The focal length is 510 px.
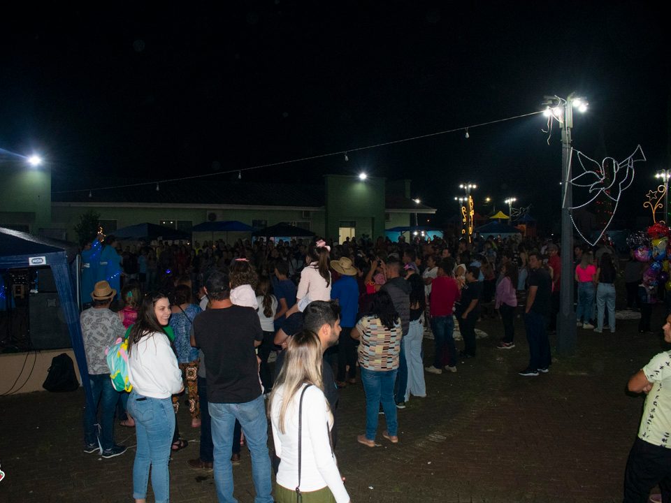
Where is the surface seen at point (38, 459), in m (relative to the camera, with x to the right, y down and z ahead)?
(-2.92, 2.05, 4.92)

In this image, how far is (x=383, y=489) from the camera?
4.43 meters

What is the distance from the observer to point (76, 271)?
26.5 ft

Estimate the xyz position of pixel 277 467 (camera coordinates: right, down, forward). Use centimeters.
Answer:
(-32, 120, 280)

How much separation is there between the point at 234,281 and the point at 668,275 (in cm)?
818

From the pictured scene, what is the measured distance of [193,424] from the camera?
5.77m

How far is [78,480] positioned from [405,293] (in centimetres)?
370

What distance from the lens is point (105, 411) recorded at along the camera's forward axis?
4.91 m

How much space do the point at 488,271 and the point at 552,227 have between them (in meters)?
39.2

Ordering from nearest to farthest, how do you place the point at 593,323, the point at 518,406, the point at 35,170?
the point at 518,406 → the point at 593,323 → the point at 35,170

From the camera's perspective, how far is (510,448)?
5211 mm

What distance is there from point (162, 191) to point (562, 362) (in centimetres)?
2507

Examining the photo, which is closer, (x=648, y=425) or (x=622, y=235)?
(x=648, y=425)

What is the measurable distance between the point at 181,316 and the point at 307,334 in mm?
2930

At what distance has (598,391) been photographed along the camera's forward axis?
7012mm

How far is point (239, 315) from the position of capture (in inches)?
146

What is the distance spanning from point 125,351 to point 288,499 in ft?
6.30

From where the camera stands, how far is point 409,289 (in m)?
5.86

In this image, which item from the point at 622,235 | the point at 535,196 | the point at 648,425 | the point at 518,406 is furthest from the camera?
the point at 535,196

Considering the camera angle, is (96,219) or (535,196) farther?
(535,196)

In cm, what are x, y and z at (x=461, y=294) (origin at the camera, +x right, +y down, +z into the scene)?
(214, 73, 870)

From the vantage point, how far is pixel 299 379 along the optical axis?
2549mm

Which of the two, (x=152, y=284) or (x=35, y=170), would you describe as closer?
(x=152, y=284)
